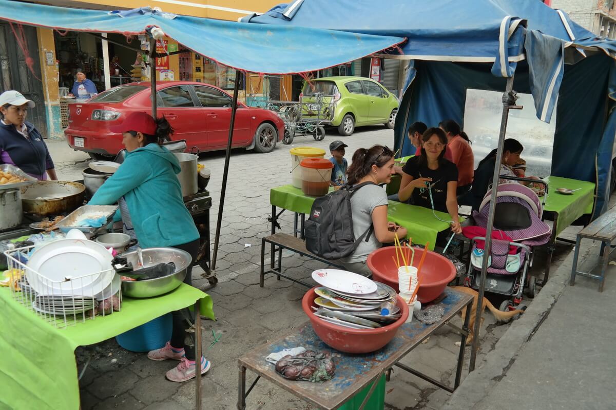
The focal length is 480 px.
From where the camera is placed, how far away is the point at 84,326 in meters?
2.19

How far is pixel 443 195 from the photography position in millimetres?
4688

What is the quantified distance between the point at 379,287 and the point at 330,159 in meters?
2.75

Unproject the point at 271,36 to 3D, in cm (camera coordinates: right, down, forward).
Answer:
(-28, -129, 364)

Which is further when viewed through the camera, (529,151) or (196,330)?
(529,151)

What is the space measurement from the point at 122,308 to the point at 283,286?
8.33ft

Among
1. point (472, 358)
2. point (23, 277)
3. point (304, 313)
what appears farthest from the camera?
point (304, 313)

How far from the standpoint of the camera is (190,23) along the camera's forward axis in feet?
11.1

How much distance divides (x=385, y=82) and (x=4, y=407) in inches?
805

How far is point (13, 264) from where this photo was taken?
8.36 ft

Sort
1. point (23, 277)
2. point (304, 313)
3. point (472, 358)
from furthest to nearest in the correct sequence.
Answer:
point (304, 313) > point (472, 358) > point (23, 277)

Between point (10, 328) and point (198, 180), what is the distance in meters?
2.31

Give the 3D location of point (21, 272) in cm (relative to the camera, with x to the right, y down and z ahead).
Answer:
(-147, 35, 244)

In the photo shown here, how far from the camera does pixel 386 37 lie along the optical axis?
3.89 metres

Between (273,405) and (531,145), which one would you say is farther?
(531,145)

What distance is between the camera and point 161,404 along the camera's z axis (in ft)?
9.95

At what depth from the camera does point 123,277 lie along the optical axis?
244cm

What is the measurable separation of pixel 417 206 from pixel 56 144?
375 inches

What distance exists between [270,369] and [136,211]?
150cm

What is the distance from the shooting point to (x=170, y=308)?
2436 mm

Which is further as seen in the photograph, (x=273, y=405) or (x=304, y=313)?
(x=304, y=313)

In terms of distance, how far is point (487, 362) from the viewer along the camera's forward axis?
365 cm

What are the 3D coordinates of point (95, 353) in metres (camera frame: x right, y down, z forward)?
(-1.58, 1.11, 3.55)
